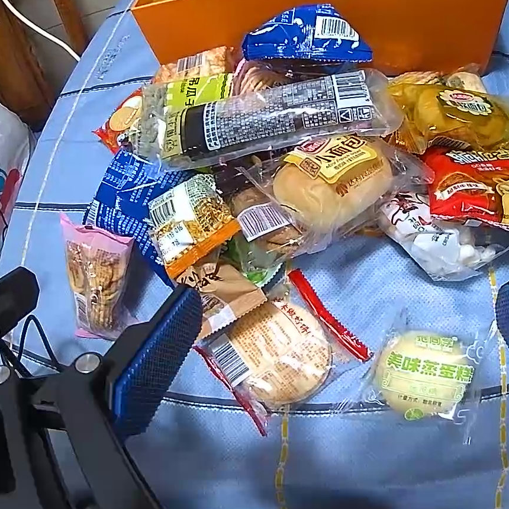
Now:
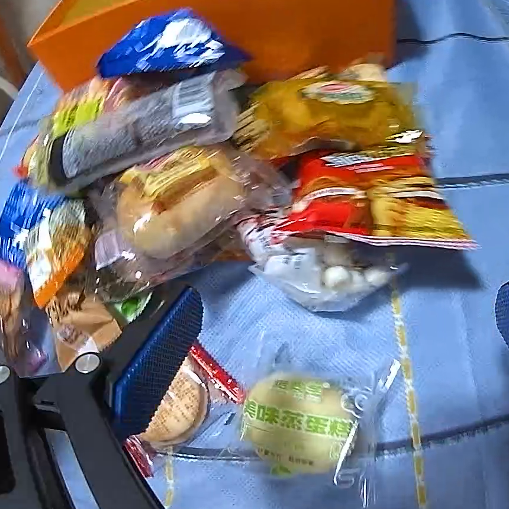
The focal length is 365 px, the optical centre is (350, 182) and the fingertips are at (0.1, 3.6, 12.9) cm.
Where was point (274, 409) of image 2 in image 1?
[417, 359]
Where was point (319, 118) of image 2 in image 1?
[453, 123]
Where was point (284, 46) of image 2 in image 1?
[402, 47]
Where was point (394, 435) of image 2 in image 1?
[492, 382]
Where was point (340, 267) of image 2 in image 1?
[469, 245]
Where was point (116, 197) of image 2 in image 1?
[269, 174]
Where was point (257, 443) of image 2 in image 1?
[398, 390]
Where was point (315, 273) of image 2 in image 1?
[457, 250]
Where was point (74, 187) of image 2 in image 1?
[216, 161]
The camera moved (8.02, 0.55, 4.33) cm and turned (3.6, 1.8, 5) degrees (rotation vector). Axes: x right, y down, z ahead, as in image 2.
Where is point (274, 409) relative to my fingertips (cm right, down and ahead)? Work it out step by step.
Same point in image 1: (417, 359)
Lens distortion: too large to triangulate
Estimated depth ≈ 14.9 cm
Right of the camera ≈ -3.7 cm
Down from the camera ≈ 11.0 cm
Offset = (right, down, depth) - fingertips = (-3.7, 11.0, 14.9) - (0.1, 3.6, 12.9) = (-3.8, 7.4, 2.0) cm
Between the fingers? no
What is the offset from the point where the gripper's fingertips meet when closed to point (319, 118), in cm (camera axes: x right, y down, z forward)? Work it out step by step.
Same point in image 1: (453, 123)
Lens distortion: small
Without the rotation = (453, 123) rotated by (-3.6, -1.8, -5) degrees = (435, 139)
Shift in x = 435 - 319 = 116 px
Pixels from centre = 435 - 350 = 85 px
Depth = (focal length × move right - pixels from centre × move ahead) / shift = (365 × 8.02 - 85 × 4.33) / 116 = (2927.3 - 368.05) / 116 = 2559.25 / 116 = 22.1 cm
Right of the camera = (x - centre x) × depth / focal length = (319 - 350) × 22.1 / 365 = -1.9 cm
Down from the camera = (y - centre y) × depth / focal length = (118 - 182) × 22.1 / 365 = -3.9 cm
Offset = (right, down, depth) - fingertips = (-1.9, -3.9, 22.1) - (0.1, 3.6, 12.9) = (-2.0, -7.5, 9.2) cm
Between the fingers? no
